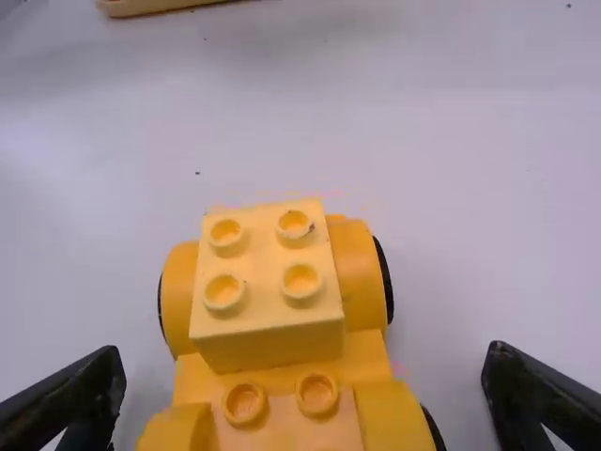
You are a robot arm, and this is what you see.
the yellow block at <267, 282> distance from fingertips ... 3 cm
